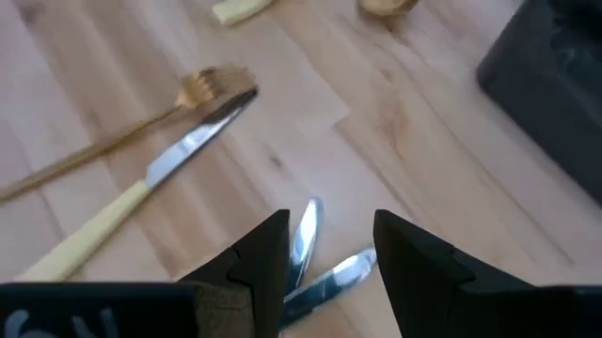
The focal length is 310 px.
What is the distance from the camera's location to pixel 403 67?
0.26m

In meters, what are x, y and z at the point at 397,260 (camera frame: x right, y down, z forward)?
(0.025, 0.025, 0.084)

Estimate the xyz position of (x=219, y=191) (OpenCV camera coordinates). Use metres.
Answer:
(-0.062, 0.015, 0.217)

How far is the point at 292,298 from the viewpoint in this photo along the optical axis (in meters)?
0.19

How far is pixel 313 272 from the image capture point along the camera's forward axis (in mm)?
201

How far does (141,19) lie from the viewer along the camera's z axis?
26.4cm

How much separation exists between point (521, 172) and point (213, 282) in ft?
0.81

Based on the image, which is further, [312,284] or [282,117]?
[282,117]

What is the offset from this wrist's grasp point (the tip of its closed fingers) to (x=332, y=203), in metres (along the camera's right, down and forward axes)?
(0.007, 0.005, 0.107)

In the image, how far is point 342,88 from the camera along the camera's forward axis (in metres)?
0.25

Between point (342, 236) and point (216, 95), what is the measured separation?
0.14 meters

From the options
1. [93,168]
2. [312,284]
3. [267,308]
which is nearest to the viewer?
[267,308]

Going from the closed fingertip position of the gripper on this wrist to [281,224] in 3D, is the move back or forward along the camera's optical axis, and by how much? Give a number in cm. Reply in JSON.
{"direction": "back", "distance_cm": 1.9}

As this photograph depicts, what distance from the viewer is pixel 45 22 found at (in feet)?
0.85

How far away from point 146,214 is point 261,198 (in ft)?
0.26

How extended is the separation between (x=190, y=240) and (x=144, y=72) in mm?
144

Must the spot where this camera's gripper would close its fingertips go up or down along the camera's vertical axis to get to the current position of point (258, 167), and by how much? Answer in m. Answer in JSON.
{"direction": "up", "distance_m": 0.020}

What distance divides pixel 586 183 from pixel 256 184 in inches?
9.34

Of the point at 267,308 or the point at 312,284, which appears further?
the point at 312,284

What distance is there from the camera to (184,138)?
0.745 ft

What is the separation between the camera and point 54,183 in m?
0.21

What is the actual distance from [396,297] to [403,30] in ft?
0.82

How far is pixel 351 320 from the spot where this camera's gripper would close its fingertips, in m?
0.11

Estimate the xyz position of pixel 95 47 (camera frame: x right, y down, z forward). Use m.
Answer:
(-0.178, -0.103, 0.254)

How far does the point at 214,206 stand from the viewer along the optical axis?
21.3 cm

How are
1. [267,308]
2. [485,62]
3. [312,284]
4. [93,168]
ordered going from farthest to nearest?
[485,62] → [93,168] → [312,284] → [267,308]
